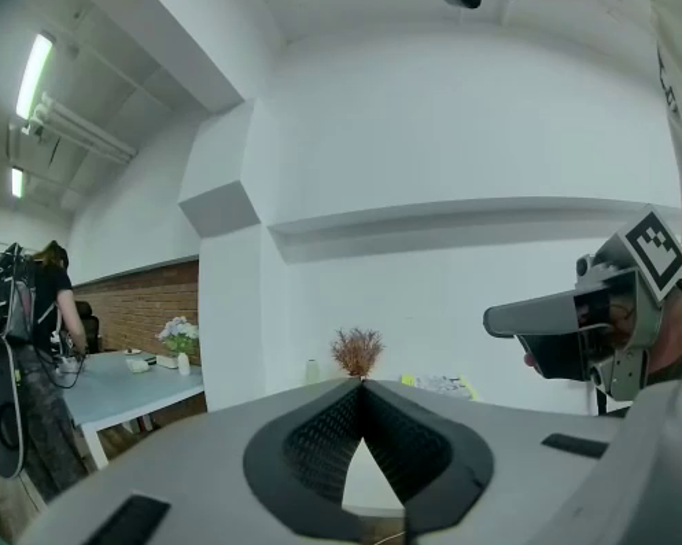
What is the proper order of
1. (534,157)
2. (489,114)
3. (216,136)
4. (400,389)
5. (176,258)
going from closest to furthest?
(400,389), (534,157), (489,114), (216,136), (176,258)

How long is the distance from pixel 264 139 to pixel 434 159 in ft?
2.508

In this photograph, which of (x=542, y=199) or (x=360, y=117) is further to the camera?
(x=360, y=117)

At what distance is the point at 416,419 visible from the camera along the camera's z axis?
61 millimetres

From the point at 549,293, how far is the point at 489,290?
30.6 centimetres

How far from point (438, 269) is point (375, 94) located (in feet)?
2.938

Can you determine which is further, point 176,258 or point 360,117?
point 176,258

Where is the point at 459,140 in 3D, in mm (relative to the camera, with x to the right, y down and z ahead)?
(470, -547, 684)

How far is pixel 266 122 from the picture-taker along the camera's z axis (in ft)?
2.875

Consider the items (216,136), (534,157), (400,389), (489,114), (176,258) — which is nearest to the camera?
(400,389)

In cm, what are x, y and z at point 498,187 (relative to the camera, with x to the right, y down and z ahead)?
(59.1, -32.9, 62.4)

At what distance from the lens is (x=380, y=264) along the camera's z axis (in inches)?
34.44

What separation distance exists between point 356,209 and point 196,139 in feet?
3.112

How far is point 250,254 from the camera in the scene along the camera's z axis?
84.5 centimetres

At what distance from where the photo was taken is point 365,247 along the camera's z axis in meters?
0.902

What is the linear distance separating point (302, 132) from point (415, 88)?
1.926 ft

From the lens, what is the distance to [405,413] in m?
0.066

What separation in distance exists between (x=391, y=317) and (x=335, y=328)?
0.250 meters

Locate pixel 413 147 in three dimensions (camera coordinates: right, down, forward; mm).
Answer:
(285, -510, 733)

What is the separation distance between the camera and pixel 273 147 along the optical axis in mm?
929

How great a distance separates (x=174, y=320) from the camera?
956 millimetres

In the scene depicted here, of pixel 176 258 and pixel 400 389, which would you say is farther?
pixel 176 258

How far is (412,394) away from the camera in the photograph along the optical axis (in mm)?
82
